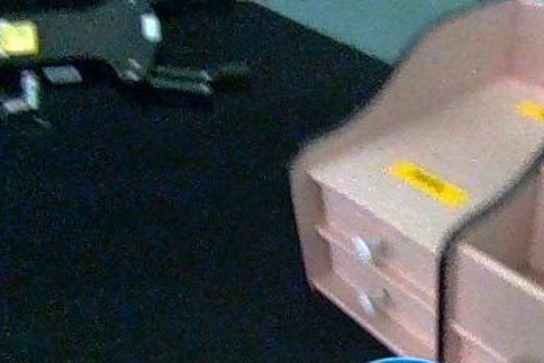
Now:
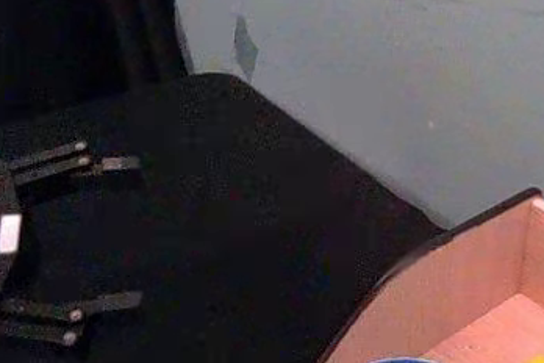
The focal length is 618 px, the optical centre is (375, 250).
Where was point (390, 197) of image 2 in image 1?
hidden
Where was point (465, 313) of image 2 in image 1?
[474, 81]
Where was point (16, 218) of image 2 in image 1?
[152, 18]
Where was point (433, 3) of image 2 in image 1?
out of view
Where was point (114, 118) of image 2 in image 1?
hidden
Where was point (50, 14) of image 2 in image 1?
out of view
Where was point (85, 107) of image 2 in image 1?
hidden
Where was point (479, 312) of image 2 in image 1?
[483, 83]
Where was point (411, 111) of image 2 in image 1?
out of view
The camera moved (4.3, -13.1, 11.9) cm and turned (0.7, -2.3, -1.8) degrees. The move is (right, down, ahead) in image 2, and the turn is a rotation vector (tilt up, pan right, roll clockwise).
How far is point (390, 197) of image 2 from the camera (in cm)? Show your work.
In image 1: hidden, so can't triangulate
Depth ≈ 52.4 cm
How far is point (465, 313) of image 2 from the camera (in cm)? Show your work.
In image 1: (474, 81)
Lens distortion: small
Without the rotation = (474, 81) rotated by (-0.7, 2.3, 1.8) degrees = (504, 91)
Disparity in y = 91 − 313 = -222 px
Pixels from centre = 91 − 250 = -159 px
Depth = (focal length × move down − pixels from centre × move ahead) / disparity = (618 × (-13.1) − (-159) × 11.9) / (-222) = (-8095.8 − (-1892.1)) / (-222) = -6203.7 / (-222) = 27.9 cm
